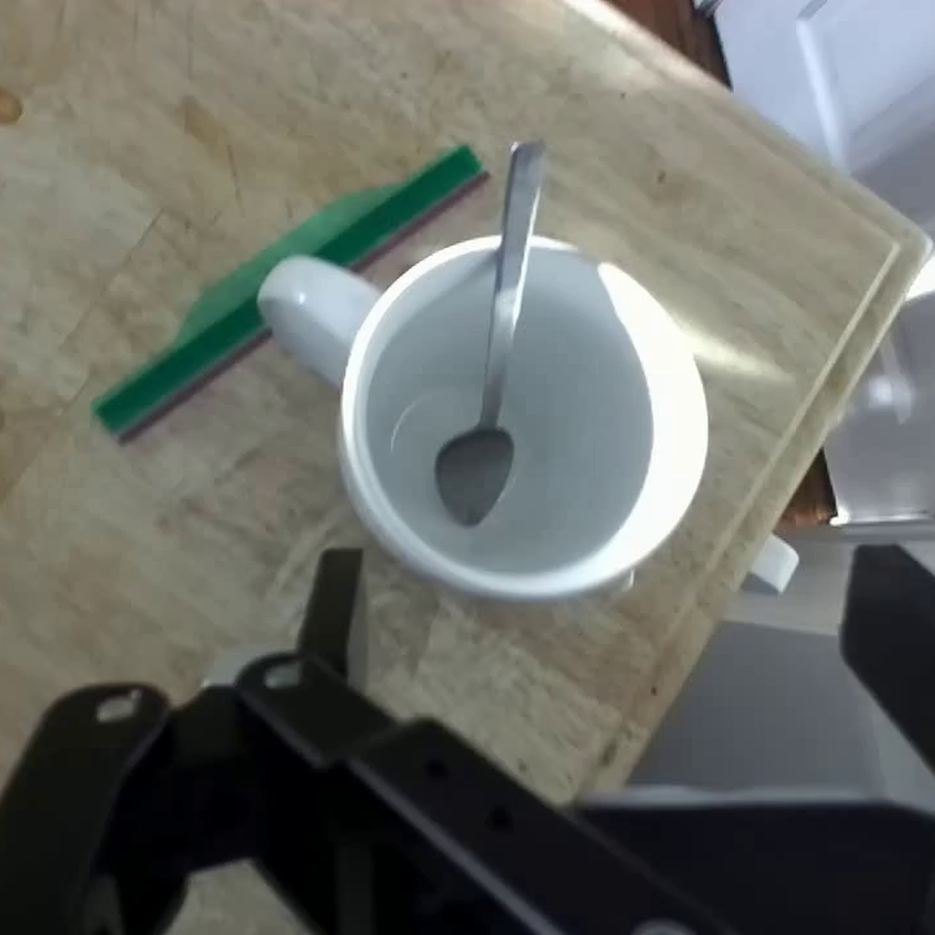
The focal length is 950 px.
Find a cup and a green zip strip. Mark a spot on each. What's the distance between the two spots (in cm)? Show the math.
Cup: at (604, 398), depth ≈ 28.8 cm
Green zip strip: at (355, 225), depth ≈ 34.6 cm
Offset in the image plane ≈ 10.4 cm
Depth offset = 34.6 - 28.8 = 5.8 cm
Total distance = √(offset in the image plane² + depth offset²) = √(10.4² + 5.8²) = 11.9 cm
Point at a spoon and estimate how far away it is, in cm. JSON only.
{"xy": [477, 456], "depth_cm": 34.2}
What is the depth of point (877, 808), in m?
0.095
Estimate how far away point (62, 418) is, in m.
0.323
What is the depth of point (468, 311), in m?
0.301
